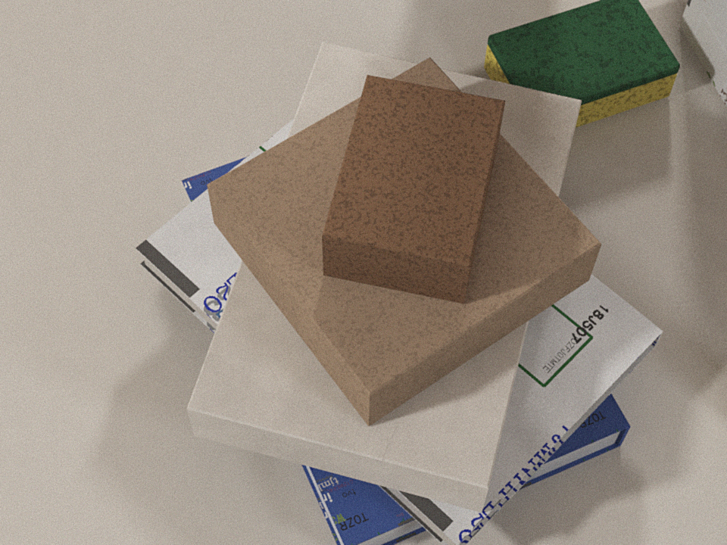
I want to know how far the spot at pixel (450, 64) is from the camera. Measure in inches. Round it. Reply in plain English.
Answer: The image puts the spot at pixel (450, 64) at a depth of 27 in.
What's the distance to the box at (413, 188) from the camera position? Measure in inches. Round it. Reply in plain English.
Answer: In camera coordinates, the box at (413, 188) has a depth of 19 in.
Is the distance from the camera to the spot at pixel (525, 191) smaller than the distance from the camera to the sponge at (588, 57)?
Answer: yes
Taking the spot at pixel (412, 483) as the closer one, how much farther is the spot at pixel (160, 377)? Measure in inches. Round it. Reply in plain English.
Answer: With the spot at pixel (412, 483) set to zero depth, the spot at pixel (160, 377) sits at 3 in.
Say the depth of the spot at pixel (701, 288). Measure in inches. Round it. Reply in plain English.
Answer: The camera is separated from the spot at pixel (701, 288) by 25 in.
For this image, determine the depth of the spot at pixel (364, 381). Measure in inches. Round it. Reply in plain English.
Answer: The depth of the spot at pixel (364, 381) is 19 in.
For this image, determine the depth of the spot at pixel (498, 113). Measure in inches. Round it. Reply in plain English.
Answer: The estimated depth of the spot at pixel (498, 113) from the camera is 20 in.
